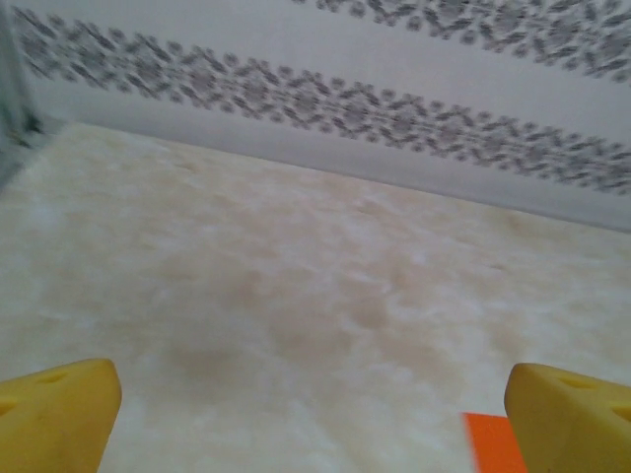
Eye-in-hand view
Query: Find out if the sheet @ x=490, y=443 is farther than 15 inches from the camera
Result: No.
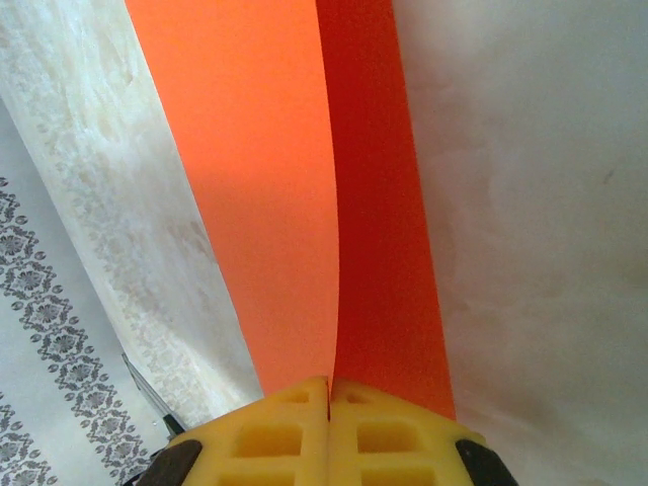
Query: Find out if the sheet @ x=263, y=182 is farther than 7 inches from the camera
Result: No.
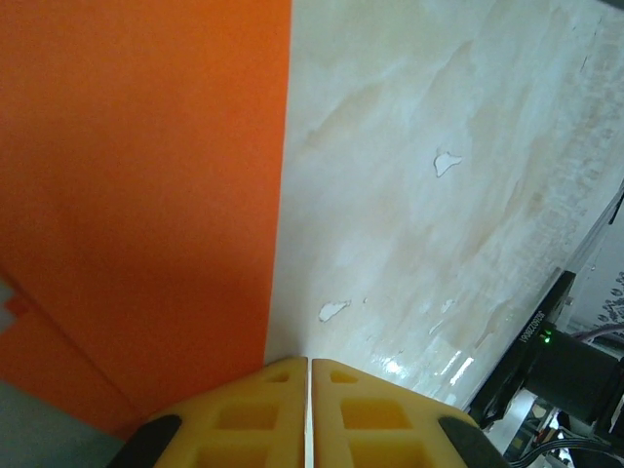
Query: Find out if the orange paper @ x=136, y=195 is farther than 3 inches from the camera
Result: No.
